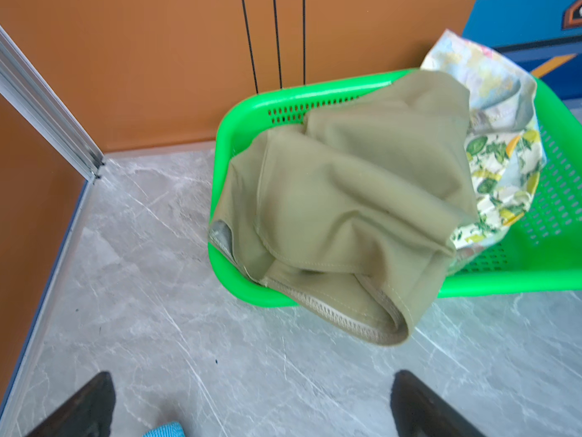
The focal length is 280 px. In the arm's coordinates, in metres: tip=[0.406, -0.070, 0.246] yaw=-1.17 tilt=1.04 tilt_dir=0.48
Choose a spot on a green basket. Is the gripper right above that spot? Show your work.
Green basket: at (580, 243)
Where the gripper would land: (286, 407)
Gap right in the image ≈ 0.287 m
Gap up in the image ≈ 0.119 m
Image right, in the arm's axes = (cos(yaw), sin(yaw)) = (cos(-1.17), sin(-1.17)) = (0.390, -0.921)
Image up, in the arm's axes = (-sin(yaw), cos(yaw)) = (0.921, 0.390)
Move = gap right × image right + gap up × image up = 0.287 × (0.390, -0.921) + 0.119 × (0.921, 0.390) = (0.222, -0.218) m
New position = tip + move = (0.406, -0.070) + (0.222, -0.218) = (0.628, -0.288) m
Distance to move = √(0.222² + (-0.218)²) = 0.311 m
Lined up (within 0.02 m)? 0.311 ≥ 0.02, so no
